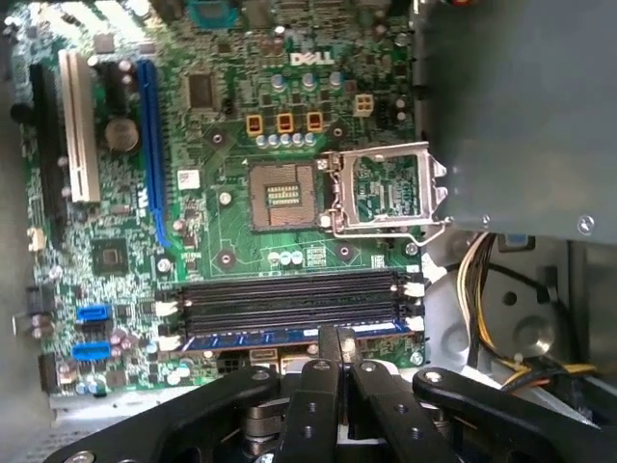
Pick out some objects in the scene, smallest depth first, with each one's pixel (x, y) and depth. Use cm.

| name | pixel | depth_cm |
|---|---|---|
| blue RAM module | [152, 150] | 22.6 |
| blue RAM module | [279, 337] | 22.8 |
| blue RAM module | [91, 313] | 23.1 |
| blue RAM module | [98, 350] | 23.5 |
| green computer motherboard | [181, 186] | 23.5 |
| yellow and black cable | [471, 279] | 24.9 |

